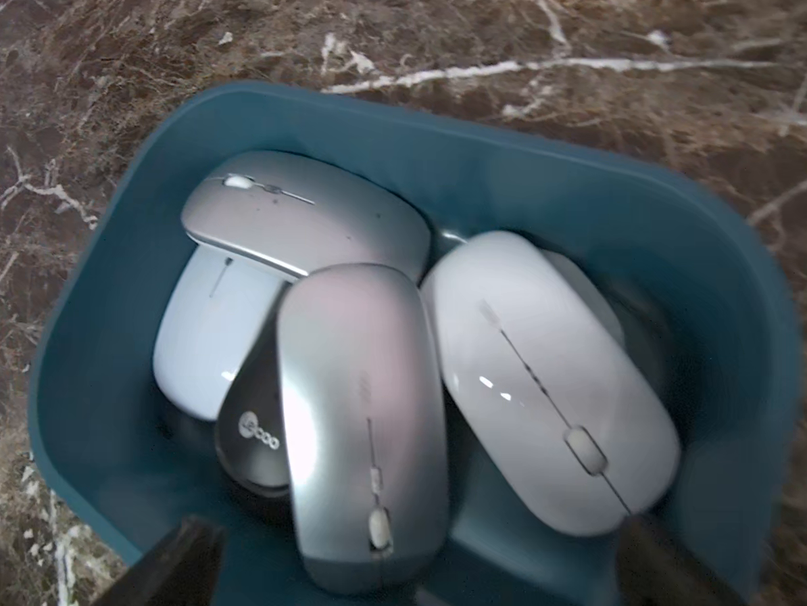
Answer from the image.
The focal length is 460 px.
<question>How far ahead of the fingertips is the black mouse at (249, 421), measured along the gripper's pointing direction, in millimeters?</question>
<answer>Roughly 80 mm ahead of the tips.</answer>
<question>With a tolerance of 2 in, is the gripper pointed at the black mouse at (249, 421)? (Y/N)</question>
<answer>N.</answer>
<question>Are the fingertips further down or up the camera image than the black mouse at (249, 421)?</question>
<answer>The fingertips are further down in the camera image.</answer>
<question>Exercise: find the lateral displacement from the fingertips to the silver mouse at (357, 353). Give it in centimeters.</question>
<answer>From here, 1.9 cm left.</answer>
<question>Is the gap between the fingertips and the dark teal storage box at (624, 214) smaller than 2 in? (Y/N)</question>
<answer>N.</answer>
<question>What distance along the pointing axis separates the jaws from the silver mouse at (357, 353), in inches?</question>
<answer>2.8 in from the fingertips.</answer>
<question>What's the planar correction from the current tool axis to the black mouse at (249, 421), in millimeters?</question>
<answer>It's 67 mm left and 41 mm down.</answer>
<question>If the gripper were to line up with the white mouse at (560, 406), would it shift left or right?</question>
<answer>It's right for the white mouse at (560, 406).</answer>
